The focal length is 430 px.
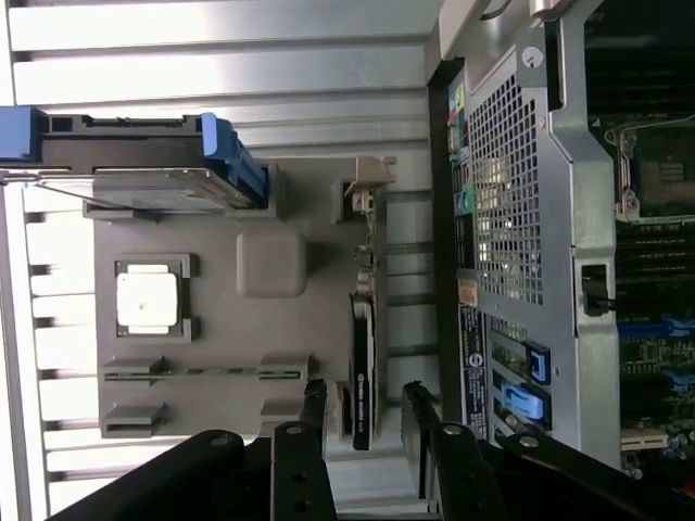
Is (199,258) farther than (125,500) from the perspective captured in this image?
Yes

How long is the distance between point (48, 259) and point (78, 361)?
81 millimetres

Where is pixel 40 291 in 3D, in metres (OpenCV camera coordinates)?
(-0.233, 0.020, 0.323)

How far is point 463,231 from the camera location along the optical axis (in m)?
0.295

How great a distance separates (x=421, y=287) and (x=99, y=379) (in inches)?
9.91

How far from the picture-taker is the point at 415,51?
0.325 m

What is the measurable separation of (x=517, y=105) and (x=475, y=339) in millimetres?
173

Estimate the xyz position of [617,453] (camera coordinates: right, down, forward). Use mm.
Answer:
(105, 73, 164)

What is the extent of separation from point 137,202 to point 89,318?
0.125m

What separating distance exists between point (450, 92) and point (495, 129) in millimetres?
88

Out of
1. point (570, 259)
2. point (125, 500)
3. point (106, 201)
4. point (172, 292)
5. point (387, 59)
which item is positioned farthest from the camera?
point (387, 59)

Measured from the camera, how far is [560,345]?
0.572ft

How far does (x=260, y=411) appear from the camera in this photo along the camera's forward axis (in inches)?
12.70

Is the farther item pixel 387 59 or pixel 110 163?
pixel 387 59

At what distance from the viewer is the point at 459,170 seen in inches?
11.56

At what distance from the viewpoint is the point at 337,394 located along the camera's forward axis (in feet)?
1.048

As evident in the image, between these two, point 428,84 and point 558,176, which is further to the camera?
point 428,84

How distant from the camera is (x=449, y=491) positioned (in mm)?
79

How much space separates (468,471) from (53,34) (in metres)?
0.401

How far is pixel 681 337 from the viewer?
0.320 meters

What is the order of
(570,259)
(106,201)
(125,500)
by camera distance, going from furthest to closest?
1. (106,201)
2. (570,259)
3. (125,500)

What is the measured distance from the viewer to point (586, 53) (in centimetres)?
30.8

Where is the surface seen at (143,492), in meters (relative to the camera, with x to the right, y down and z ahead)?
(-0.037, 0.042, 0.078)
